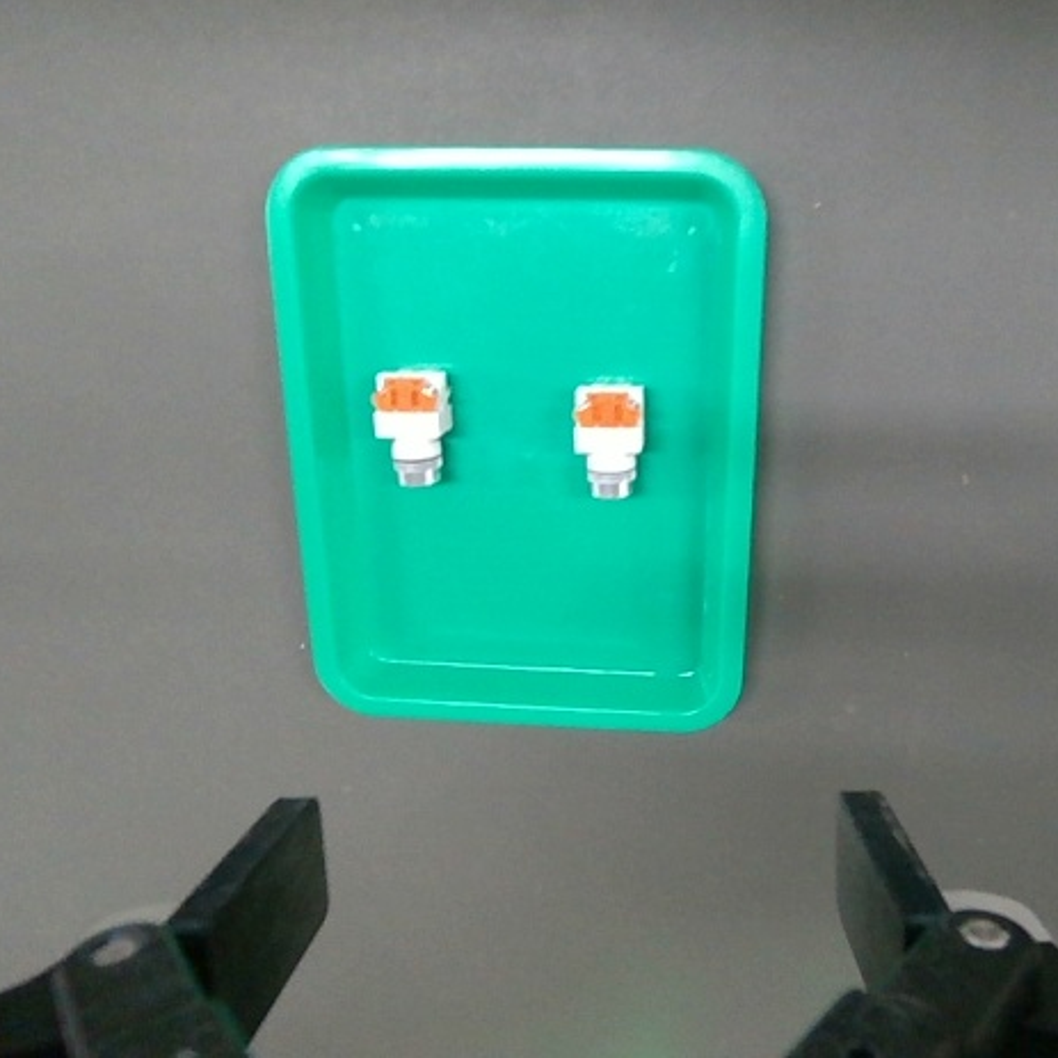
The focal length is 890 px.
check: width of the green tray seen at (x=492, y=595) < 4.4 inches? No.
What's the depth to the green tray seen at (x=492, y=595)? 21.8 inches.
